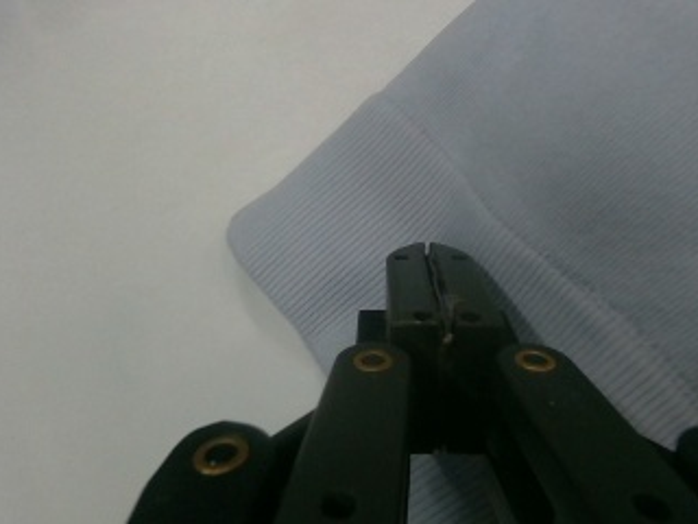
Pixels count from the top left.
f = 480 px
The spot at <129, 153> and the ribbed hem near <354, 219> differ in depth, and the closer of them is the ribbed hem near <354, 219>.
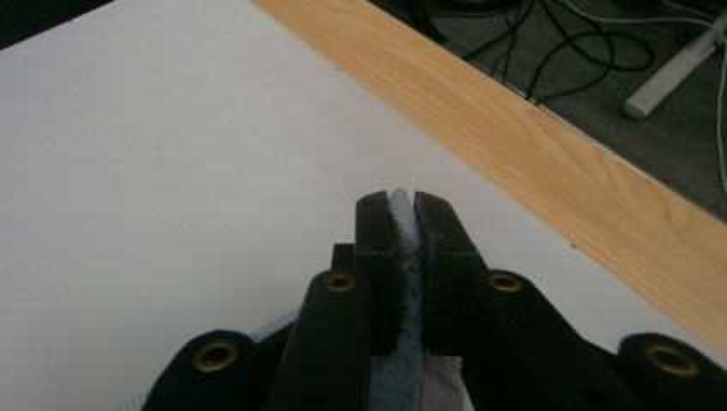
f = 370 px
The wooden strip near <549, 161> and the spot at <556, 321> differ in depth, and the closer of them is the spot at <556, 321>.
